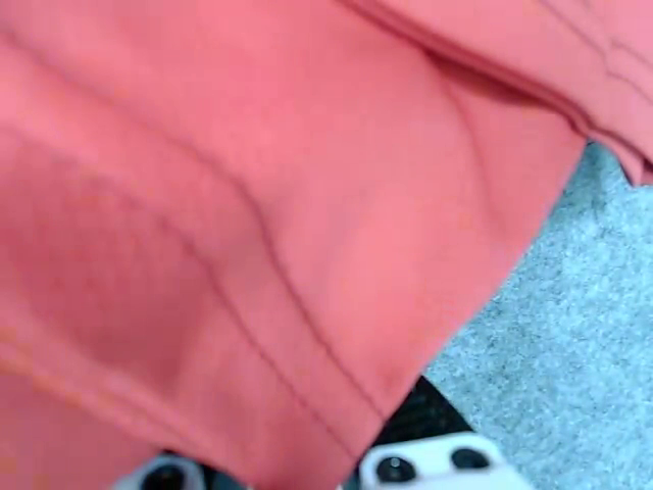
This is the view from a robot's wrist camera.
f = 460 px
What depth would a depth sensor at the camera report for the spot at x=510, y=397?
I'd estimate 15.6 centimeters.
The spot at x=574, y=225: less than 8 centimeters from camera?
no
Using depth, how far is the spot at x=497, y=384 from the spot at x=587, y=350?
3.3 centimeters or so.
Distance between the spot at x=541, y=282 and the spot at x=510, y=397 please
That's roughly 4.1 centimeters.
